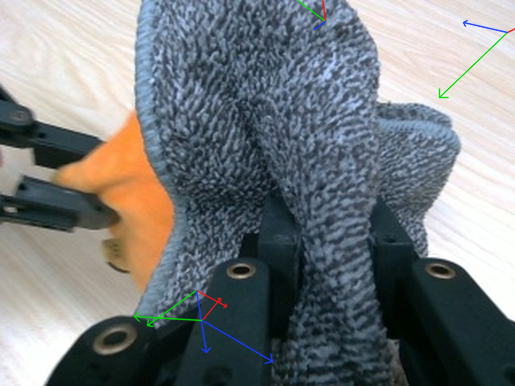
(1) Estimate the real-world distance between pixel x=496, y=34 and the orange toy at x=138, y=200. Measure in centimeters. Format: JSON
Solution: {"answer_cm": 32.6}
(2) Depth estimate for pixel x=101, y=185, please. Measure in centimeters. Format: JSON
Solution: {"answer_cm": 14.9}
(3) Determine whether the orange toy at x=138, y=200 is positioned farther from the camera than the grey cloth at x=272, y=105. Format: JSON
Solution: {"answer": true}
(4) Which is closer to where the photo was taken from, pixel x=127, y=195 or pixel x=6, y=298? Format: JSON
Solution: {"answer": "pixel x=127, y=195"}
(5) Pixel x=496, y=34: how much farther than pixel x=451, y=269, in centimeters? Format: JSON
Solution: {"answer_cm": 21.9}
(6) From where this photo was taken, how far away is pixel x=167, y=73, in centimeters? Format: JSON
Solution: {"answer_cm": 8.7}
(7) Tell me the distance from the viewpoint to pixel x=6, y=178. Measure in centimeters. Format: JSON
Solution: {"answer_cm": 24.8}
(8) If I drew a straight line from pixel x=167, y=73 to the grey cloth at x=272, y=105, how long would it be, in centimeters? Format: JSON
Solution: {"answer_cm": 2.7}
